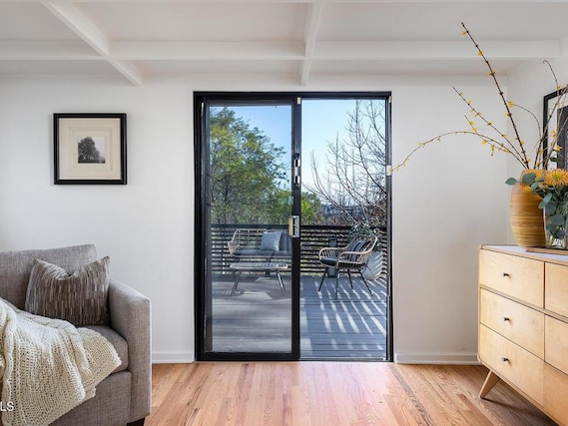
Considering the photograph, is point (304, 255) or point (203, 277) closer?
point (203, 277)

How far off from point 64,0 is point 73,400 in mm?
1893

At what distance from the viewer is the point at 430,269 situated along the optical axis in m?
2.86

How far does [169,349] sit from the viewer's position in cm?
290

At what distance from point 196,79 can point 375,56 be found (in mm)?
1384

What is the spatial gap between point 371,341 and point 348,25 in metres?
2.77

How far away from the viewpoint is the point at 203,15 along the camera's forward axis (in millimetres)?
2060

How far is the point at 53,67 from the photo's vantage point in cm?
273

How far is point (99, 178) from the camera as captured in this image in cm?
289

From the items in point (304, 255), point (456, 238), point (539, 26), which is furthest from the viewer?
point (304, 255)

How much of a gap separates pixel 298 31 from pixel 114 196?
6.08ft

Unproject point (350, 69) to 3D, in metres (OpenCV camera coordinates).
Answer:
(0.50, -1.08, 2.74)

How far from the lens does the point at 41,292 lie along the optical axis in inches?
84.1

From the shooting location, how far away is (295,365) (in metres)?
2.78

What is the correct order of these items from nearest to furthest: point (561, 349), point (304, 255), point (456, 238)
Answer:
point (561, 349), point (456, 238), point (304, 255)

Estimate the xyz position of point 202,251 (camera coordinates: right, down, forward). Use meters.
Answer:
(-0.65, 0.31, 2.94)

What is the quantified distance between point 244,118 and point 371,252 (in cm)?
302

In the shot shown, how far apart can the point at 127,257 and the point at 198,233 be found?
58 centimetres

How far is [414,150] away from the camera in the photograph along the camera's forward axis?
2.86 meters

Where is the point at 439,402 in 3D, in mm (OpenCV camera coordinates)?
(963, 1172, 2249)

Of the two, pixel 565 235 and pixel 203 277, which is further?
pixel 203 277

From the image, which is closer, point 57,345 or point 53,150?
point 57,345

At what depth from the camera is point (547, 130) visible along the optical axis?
2421mm
